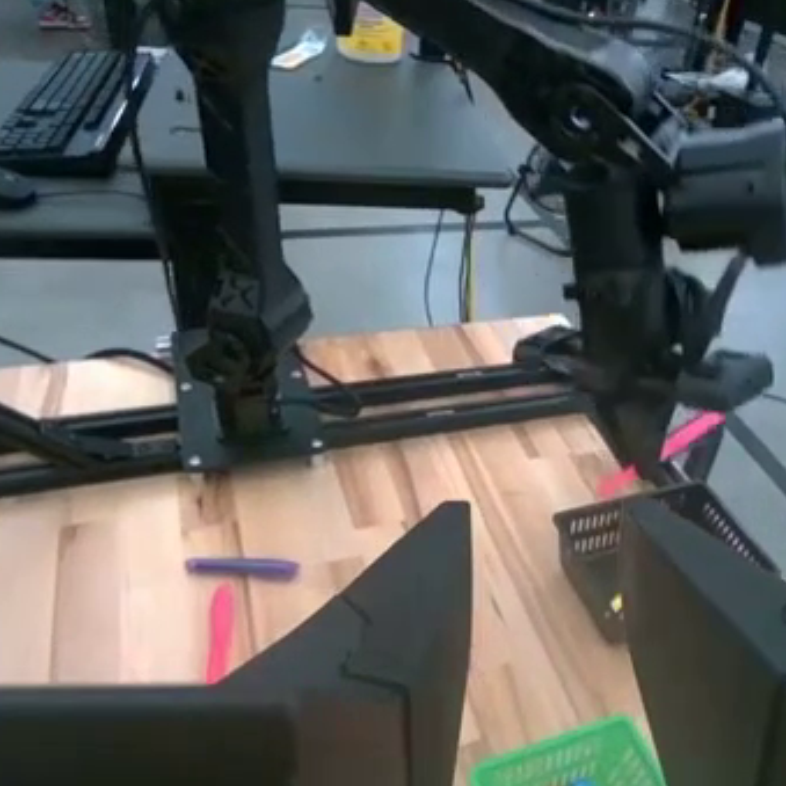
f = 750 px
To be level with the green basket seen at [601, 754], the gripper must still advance 27.9 centimetres.
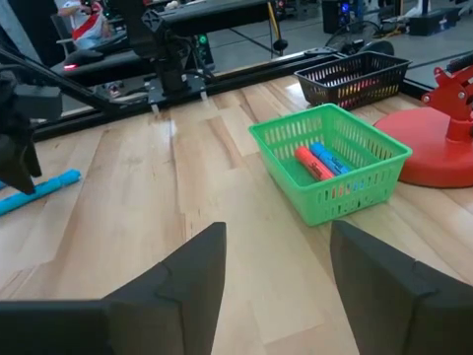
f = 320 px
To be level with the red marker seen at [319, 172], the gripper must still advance 23.3 centimetres.
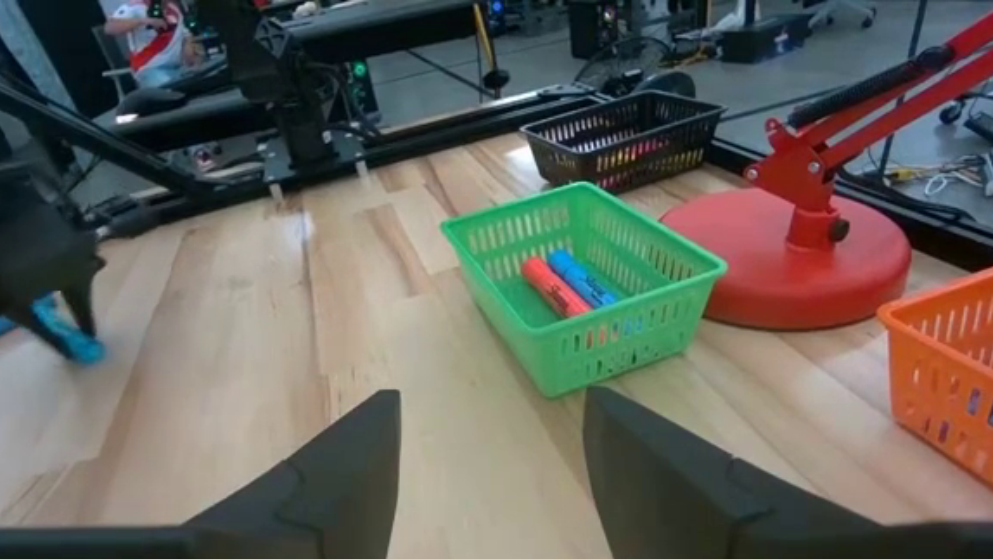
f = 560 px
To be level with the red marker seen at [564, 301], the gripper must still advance 23.3 centimetres.
